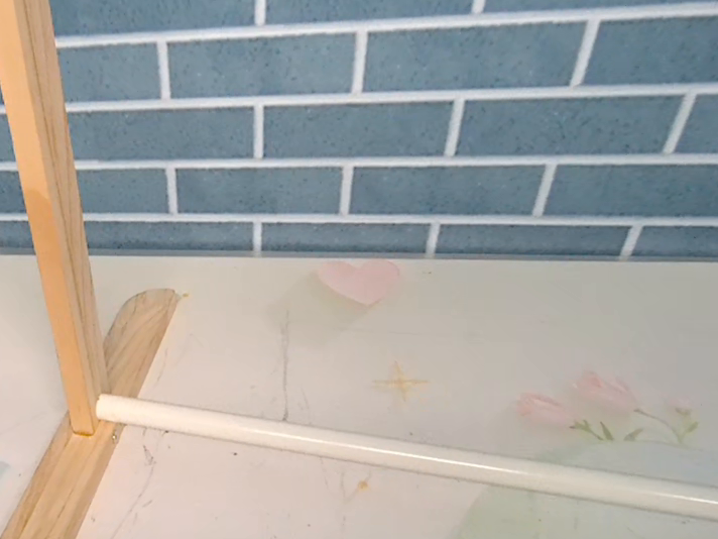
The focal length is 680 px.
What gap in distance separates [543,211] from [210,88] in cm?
23.6

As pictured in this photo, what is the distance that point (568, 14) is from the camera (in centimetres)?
45.2

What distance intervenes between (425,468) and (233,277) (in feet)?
0.590

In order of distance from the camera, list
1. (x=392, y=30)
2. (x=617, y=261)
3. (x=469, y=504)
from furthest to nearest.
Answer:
(x=617, y=261) → (x=392, y=30) → (x=469, y=504)

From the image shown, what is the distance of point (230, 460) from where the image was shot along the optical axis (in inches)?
13.41

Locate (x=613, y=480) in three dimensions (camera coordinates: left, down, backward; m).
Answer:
(-0.110, 0.093, -0.357)

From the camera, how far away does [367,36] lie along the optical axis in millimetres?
448

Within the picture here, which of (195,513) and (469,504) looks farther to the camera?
(469,504)

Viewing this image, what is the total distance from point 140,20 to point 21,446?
0.261m

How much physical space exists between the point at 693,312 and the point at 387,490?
0.727ft

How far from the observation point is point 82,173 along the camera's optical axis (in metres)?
0.479

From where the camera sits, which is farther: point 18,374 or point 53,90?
point 18,374

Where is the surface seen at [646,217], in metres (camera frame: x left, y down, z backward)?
(-0.173, -0.027, -0.530)

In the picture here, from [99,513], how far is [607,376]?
0.278 meters

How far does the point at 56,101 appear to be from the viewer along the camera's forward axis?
254mm

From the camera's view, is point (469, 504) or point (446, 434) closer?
point (469, 504)

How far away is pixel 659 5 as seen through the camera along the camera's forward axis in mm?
454

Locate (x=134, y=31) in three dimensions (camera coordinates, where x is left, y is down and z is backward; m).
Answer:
(0.145, -0.144, -0.431)

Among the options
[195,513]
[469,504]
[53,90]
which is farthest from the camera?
[469,504]

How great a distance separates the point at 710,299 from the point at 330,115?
0.796ft

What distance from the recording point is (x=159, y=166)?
48.3 centimetres

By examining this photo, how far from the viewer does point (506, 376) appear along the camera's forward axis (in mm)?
411

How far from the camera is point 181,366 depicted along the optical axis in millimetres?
388
